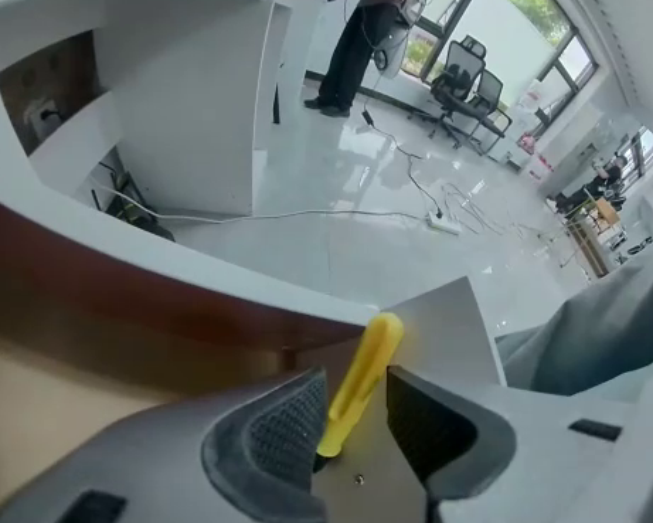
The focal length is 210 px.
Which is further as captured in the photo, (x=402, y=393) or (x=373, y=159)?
(x=373, y=159)

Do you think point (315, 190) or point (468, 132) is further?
point (468, 132)

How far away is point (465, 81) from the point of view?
63.62 inches

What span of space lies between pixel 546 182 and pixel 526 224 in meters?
1.82

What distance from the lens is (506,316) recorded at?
834 mm

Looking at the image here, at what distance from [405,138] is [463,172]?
612mm

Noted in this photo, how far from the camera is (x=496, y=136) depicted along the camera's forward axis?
2.07m

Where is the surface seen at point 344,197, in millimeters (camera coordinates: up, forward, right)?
(292, 952, 80)

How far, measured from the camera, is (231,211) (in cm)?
73.0

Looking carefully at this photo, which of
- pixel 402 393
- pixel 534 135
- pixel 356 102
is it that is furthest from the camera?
pixel 534 135

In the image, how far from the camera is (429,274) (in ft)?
2.77

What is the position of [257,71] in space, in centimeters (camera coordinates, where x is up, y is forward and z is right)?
(41.3, 37.4, -16.6)

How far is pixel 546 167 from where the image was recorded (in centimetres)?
209.4

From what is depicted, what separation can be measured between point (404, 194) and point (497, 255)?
2.327 feet

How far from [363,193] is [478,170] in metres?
1.68

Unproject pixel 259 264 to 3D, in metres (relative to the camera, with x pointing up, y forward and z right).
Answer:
(-0.009, 0.676, -0.212)

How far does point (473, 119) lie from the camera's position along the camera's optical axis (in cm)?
207.4

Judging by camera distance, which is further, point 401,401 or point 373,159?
point 373,159

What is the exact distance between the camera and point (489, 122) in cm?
174.0

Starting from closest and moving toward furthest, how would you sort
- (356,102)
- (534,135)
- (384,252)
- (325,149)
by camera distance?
1. (384,252)
2. (325,149)
3. (356,102)
4. (534,135)

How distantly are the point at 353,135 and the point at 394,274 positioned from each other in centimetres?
107.4

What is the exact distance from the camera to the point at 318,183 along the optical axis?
95.7 cm

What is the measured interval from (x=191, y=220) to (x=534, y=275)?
197.6 centimetres
